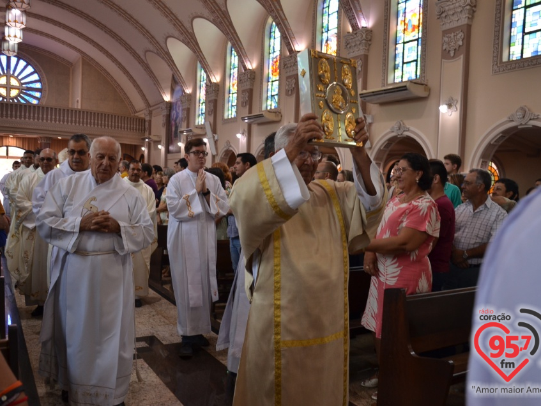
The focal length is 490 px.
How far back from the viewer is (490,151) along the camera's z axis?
9.66 m

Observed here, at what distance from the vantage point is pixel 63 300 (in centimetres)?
302

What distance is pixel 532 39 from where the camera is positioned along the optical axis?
9.03 metres

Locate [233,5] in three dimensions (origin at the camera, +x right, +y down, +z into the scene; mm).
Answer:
(-1193, -6352, 15613)

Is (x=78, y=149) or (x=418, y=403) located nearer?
(x=418, y=403)

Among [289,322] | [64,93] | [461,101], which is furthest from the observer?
[64,93]

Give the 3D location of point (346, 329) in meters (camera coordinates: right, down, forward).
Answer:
(0.34, 0.57, 2.19)

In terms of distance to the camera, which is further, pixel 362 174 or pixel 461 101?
pixel 461 101

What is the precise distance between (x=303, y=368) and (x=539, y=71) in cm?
875

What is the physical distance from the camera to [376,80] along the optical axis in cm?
1198

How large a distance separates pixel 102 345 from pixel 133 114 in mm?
23473

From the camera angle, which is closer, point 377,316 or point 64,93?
point 377,316

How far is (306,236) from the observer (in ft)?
6.94

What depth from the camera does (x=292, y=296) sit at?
6.63 feet

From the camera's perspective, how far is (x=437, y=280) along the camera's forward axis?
4165mm

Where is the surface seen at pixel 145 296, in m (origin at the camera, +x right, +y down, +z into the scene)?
(-1.62, 1.22, 6.26)

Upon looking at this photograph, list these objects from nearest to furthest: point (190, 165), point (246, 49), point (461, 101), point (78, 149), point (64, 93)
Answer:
point (78, 149)
point (190, 165)
point (461, 101)
point (246, 49)
point (64, 93)

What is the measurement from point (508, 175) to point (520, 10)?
6835 mm

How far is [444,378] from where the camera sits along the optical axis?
2.42 meters

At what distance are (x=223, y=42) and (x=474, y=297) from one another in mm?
16867

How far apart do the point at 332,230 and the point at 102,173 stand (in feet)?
5.30

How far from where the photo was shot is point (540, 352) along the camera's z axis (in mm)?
644

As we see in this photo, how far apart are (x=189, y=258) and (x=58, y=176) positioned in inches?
53.6
